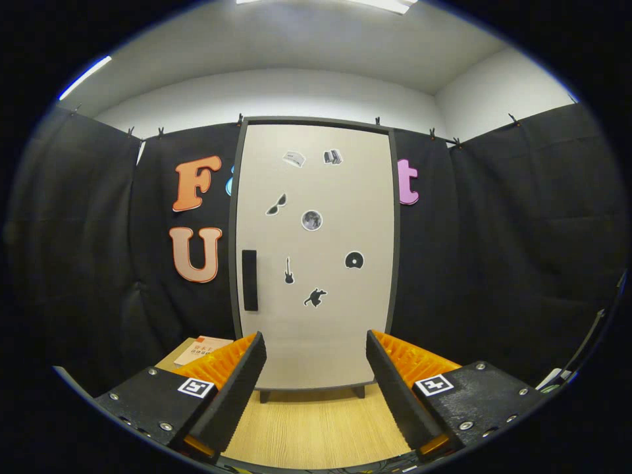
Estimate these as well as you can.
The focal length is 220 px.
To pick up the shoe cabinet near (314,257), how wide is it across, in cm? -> Something like 37.2 centimetres.
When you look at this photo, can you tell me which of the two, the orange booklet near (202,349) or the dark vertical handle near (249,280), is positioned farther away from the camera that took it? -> My answer is the orange booklet.
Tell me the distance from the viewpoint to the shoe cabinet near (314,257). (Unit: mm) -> Its depth is about 450 millimetres.
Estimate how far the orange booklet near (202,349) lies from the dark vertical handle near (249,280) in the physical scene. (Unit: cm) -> roughly 59.5 centimetres
